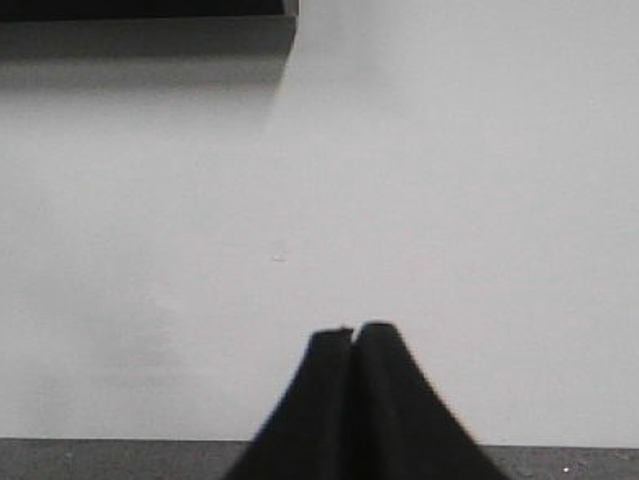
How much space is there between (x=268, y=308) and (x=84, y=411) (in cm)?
16.3

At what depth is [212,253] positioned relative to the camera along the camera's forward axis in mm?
588

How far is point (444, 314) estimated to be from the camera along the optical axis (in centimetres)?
58.1

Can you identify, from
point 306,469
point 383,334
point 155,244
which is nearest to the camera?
point 306,469

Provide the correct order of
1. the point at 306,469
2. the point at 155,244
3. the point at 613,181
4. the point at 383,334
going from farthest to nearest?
the point at 155,244
the point at 613,181
the point at 383,334
the point at 306,469

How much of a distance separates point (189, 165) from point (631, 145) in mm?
308

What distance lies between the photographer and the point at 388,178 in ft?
1.84

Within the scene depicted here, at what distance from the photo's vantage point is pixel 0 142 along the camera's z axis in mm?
585

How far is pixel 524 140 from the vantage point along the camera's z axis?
0.55 m

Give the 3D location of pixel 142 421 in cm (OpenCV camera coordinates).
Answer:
(-13.2, 13.4, 62.6)

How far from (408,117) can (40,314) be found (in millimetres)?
307

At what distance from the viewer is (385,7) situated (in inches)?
20.94

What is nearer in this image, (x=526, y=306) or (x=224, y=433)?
(x=526, y=306)

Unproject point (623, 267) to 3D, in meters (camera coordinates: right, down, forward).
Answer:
(0.213, 0.019, 0.560)

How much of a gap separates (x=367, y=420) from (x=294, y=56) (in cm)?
47.9

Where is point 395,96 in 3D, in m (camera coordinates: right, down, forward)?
(0.052, -0.099, 0.547)

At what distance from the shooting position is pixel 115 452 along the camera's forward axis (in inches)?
23.88

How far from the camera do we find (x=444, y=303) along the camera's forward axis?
57.9cm

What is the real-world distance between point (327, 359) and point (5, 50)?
53.8 centimetres

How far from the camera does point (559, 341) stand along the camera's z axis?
57.8 centimetres

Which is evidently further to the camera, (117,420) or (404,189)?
(117,420)

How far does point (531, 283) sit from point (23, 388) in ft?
1.26
